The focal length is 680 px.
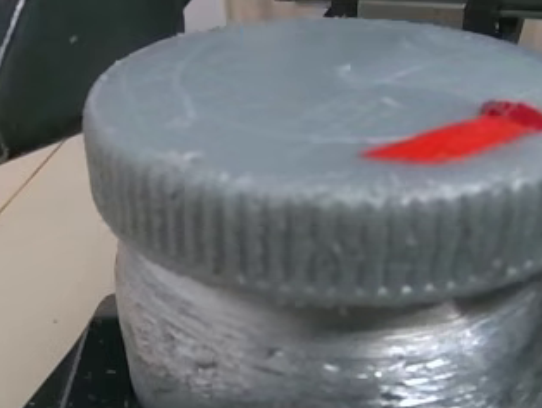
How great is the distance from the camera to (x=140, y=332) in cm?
6.1

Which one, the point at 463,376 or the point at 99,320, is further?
the point at 99,320

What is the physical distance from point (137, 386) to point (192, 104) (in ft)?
0.09

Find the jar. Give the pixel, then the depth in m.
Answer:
[413, 393], 0.054 m

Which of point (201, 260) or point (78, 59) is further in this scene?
point (78, 59)

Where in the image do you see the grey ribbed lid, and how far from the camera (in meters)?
(342, 159), 0.053 meters

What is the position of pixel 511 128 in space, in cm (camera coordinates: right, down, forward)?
(2.0, -0.6, 5.8)

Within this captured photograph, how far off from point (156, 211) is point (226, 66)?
0.02m

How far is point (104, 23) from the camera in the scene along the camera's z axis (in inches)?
3.30

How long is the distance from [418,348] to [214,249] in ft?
0.06

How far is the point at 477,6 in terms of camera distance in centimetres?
11.6

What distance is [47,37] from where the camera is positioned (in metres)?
0.07

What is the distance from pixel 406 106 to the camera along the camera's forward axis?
0.201 feet

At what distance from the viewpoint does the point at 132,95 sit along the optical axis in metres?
0.06

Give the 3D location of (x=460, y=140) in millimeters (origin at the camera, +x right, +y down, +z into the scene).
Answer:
(15, -5, 56)

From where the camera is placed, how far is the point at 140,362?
0.06 metres

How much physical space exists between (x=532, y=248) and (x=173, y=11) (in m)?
0.08

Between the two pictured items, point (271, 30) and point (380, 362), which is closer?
point (380, 362)

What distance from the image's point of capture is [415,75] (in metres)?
0.07
